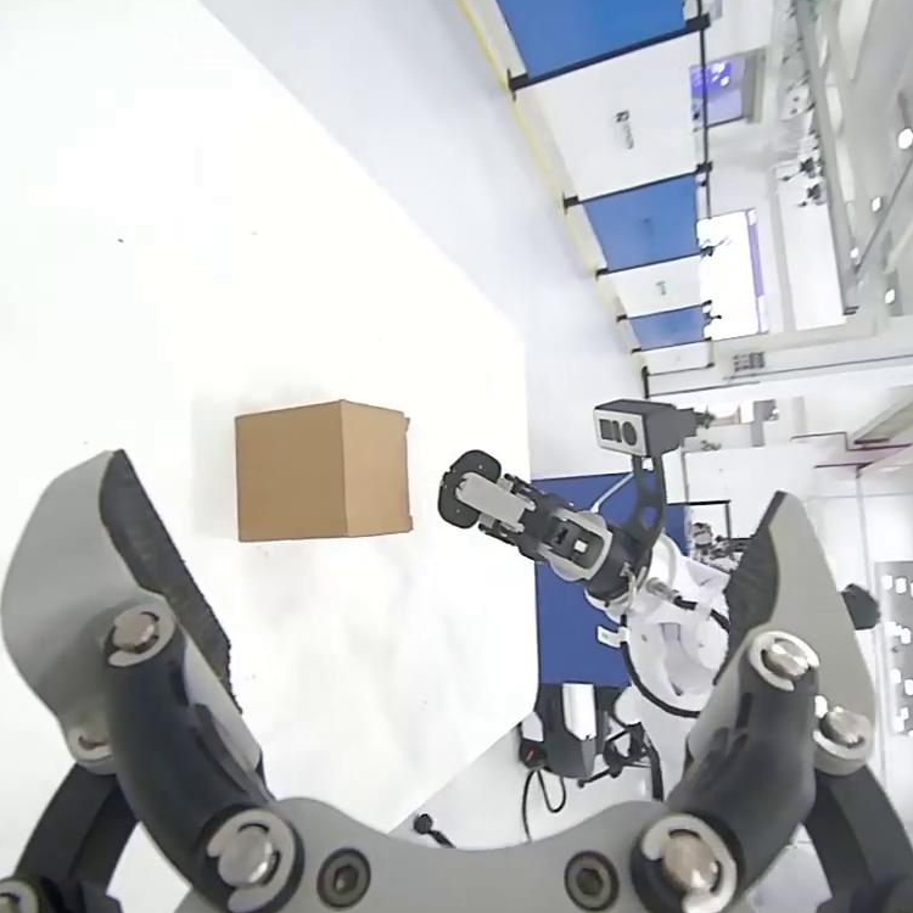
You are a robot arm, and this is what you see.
the brown cardboard carton measured width: 10.7 cm
the brown cardboard carton distance from lens: 33.9 cm
